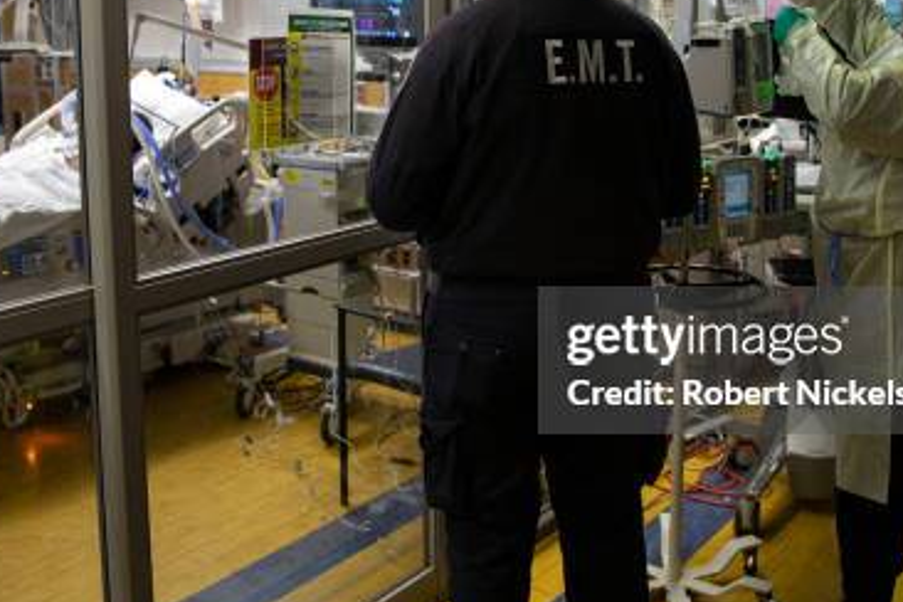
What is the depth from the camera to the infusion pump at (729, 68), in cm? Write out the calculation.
Edges: (729, 23), (729, 117)
Actual size across the line of sight ~ 25.7 cm
Apparent size = 117 - 23 = 94 px
Focal length ~ 1160 px
Distance from the camera = focal length * actual size / apparent size = 1160 * 25.7 / 94 = 317.1 cm
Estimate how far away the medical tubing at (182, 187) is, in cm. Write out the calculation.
Edges: (204, 106), (204, 254)
Actual size across the line of sight ~ 42.1 cm
Apparent size = 254 - 106 = 148 px
Distance from the camera = focal length * actual size / apparent size = 1160 * 42.1 / 148 = 330.0 cm
